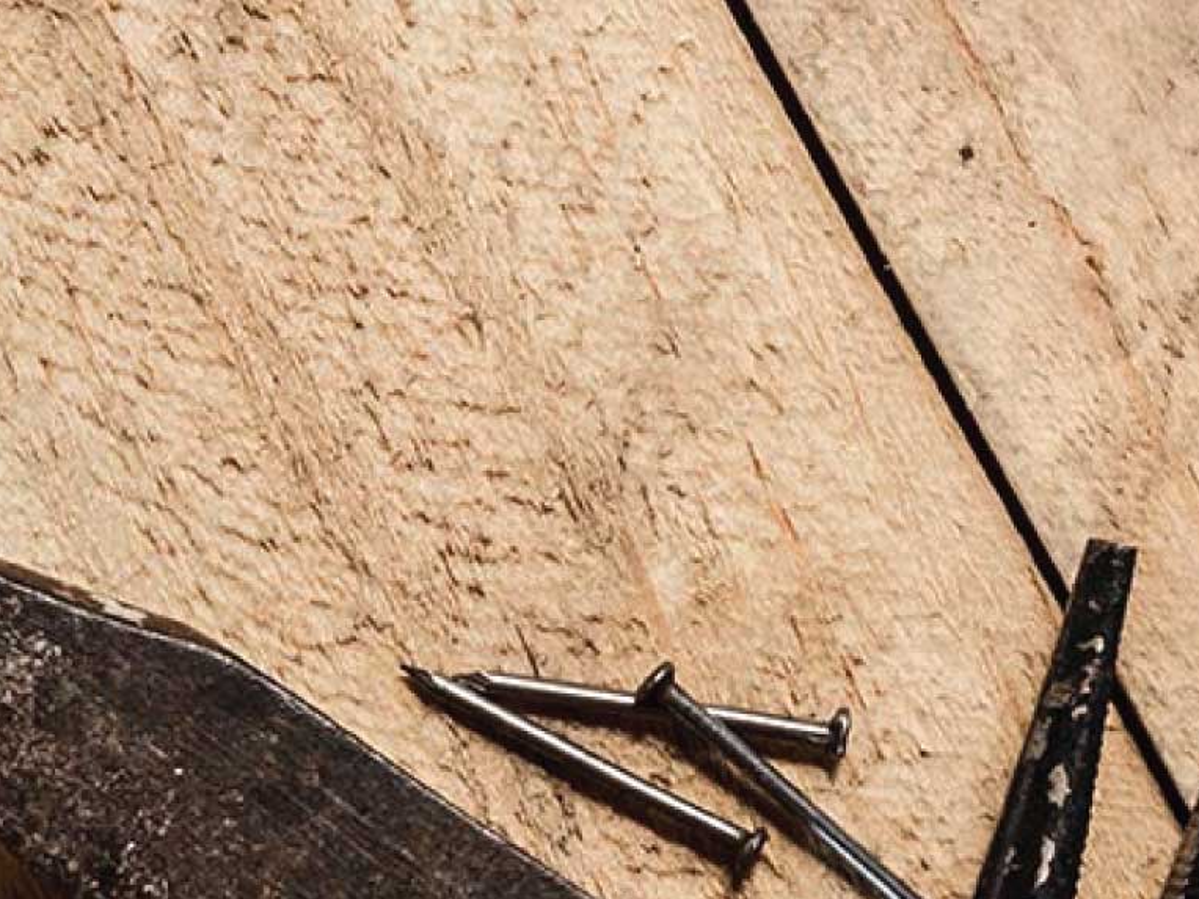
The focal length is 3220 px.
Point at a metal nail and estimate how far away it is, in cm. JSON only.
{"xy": [648, 719], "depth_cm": 29.5}
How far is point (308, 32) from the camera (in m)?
0.29
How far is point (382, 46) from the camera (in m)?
0.29
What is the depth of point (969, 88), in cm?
30.1
